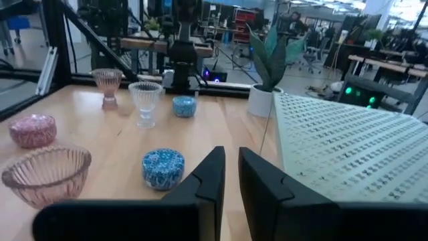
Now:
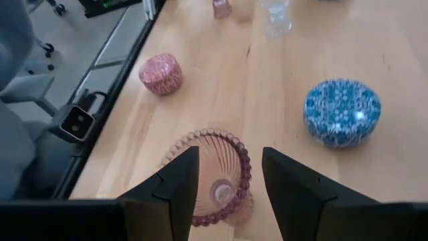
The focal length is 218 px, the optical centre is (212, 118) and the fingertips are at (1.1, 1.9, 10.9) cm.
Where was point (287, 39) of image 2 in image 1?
[149, 131]
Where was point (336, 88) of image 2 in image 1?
[164, 152]
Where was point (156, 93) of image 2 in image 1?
[19, 143]
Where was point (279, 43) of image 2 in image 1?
[143, 132]
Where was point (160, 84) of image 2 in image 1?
[29, 134]
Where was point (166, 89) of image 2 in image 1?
[34, 141]
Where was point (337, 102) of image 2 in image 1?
[162, 159]
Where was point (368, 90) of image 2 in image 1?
[180, 154]
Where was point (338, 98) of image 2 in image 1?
[163, 157]
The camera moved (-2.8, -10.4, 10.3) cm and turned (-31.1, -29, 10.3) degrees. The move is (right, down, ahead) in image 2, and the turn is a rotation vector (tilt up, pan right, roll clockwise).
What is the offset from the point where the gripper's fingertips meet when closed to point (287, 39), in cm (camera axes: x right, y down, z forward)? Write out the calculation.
Match in image 1: (149, 131)
Lens distortion: small
With the camera's turn undone = (149, 131) rotated by (31.1, 29, -10.3) degrees = (255, 4)
Shift in y = 4 - 39 = -35 px
Pixels from centre = 4 - 118 = -114 px
Depth = (focal length * move down - pixels from centre * move ahead) / shift = (218 * (-10.4) - (-114) * 10.3) / (-35) = (-2267.2 - (-1174.2)) / (-35) = -1093 / (-35) = 31.2 cm
Right of the camera: about 10.8 cm
Down from the camera: about -11.4 cm
From the fingertips = (right, down, depth) - fingertips = (10.8, -11.4, 31.2) - (1.1, 1.9, 10.9) = (9.7, -13.3, 20.3) cm
Between the fingers? no
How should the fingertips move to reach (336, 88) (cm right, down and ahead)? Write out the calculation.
Match in image 1: (164, 152)
Lens distortion: small
With the camera's turn undone = (164, 152) rotated by (31.1, 29, -10.3) degrees = (276, 24)
Shift in y = 24 - 88 = -64 px
Pixels from centre = 24 - 118 = -94 px
Depth = (focal length * move down - pixels from centre * move ahead) / shift = (218 * (-10.4) - (-94) * 10.3) / (-64) = (-2267.2 - (-968.2)) / (-64) = -1299 / (-64) = 20.3 cm
Right of the camera: about 11.7 cm
Down from the camera: about -2.8 cm
From the fingertips = (right, down, depth) - fingertips = (11.7, -2.8, 20.3) - (1.1, 1.9, 10.9) = (10.6, -4.7, 9.4) cm
Between the fingers? no
